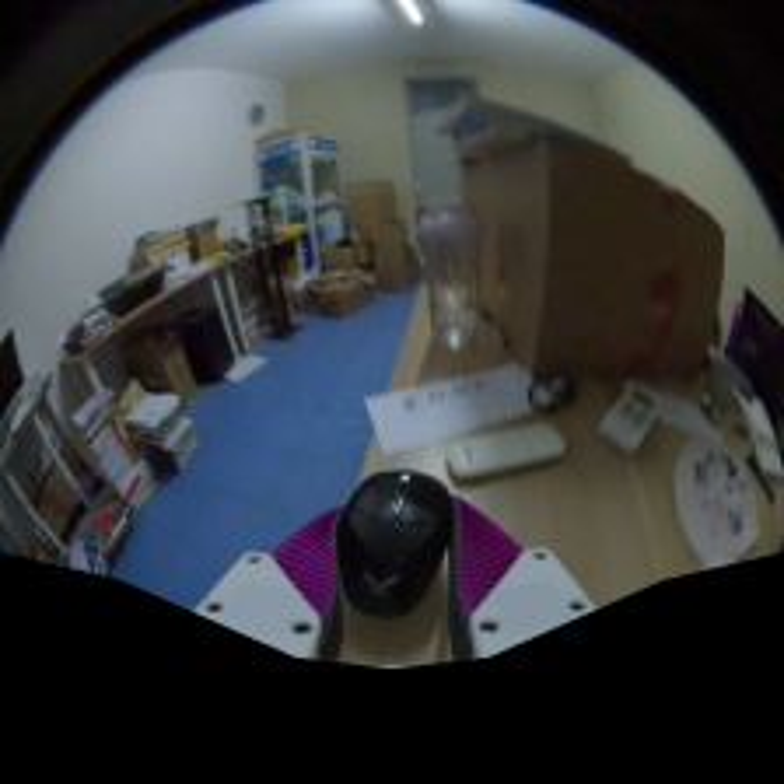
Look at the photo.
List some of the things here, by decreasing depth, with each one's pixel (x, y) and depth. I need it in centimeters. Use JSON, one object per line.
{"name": "large cardboard box", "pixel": [397, 267], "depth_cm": 292.3}
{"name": "large cardboard box", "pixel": [344, 257], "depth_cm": 285.5}
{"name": "large cardboard box", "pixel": [369, 204], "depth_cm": 264.5}
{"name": "large cardboard box", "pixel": [334, 295], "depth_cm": 245.7}
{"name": "stack of papers", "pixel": [173, 278], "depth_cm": 142.6}
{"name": "large cardboard box", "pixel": [159, 358], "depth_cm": 141.3}
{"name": "stack of papers", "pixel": [148, 414], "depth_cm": 107.6}
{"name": "white paper sign", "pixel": [425, 414], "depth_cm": 34.4}
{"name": "small black round object", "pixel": [547, 393], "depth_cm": 34.3}
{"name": "white remote control", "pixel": [628, 421], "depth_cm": 27.4}
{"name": "white remote control", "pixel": [477, 456], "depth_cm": 26.8}
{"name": "wooden desk", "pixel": [610, 519], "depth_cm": 20.2}

